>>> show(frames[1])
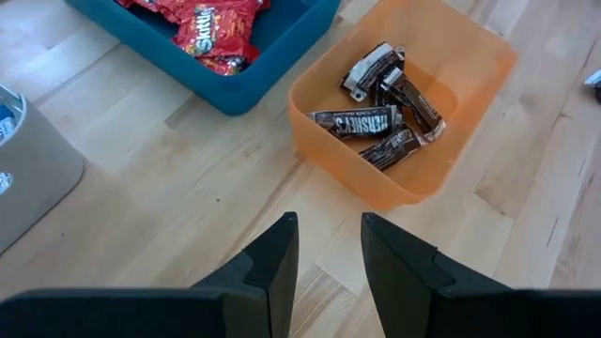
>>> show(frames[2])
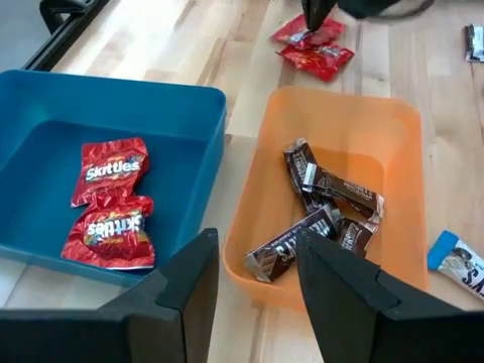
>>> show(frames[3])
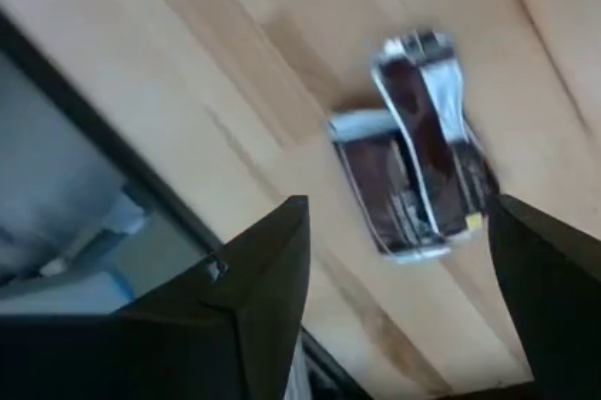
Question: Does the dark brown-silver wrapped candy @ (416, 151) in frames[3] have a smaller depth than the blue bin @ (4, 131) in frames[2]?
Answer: yes

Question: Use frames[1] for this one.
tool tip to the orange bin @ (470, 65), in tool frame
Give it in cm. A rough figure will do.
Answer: right 15 cm, up 5 cm, forward 22 cm

